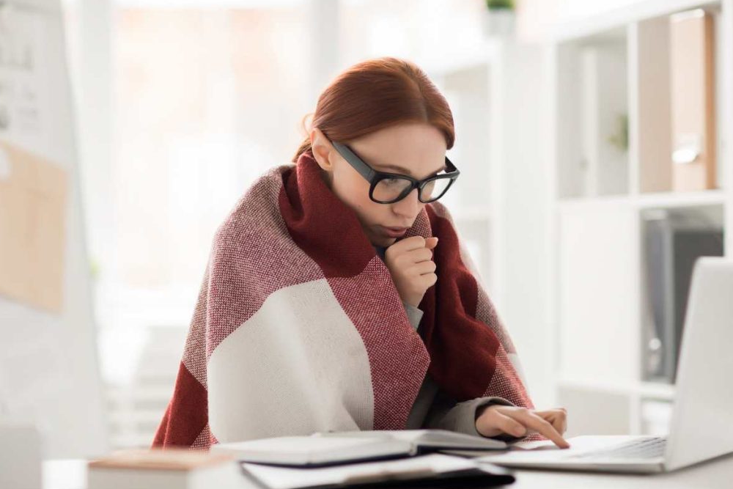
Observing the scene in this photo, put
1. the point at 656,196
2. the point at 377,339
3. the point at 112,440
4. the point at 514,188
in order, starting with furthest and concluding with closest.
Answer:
the point at 112,440 > the point at 514,188 > the point at 656,196 > the point at 377,339

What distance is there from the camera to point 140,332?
11.7 feet

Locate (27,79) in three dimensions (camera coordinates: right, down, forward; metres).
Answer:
(-0.90, -0.44, 2.31)

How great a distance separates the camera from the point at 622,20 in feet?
7.58

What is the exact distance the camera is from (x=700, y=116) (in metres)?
2.09

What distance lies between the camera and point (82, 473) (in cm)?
118

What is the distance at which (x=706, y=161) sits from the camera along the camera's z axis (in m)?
2.10

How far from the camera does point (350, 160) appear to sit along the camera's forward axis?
1.26 meters

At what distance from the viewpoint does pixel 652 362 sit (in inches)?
90.1

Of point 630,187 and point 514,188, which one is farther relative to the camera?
point 514,188

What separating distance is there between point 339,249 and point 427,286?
0.14 metres

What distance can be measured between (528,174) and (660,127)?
25.7 inches

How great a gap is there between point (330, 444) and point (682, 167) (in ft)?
5.15

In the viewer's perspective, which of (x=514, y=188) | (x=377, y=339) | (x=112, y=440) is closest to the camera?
(x=377, y=339)

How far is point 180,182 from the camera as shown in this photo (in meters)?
3.64

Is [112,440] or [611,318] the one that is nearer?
[611,318]

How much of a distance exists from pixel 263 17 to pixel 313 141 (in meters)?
2.48

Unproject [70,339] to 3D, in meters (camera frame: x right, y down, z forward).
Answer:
(-0.80, 0.26, 2.37)

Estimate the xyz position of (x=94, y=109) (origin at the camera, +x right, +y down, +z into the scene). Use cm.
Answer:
(-110, -55, 356)

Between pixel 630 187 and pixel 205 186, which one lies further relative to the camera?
pixel 205 186

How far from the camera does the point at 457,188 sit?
3179mm

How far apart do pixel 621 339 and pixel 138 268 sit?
209 centimetres

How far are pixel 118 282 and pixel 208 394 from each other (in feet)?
8.35
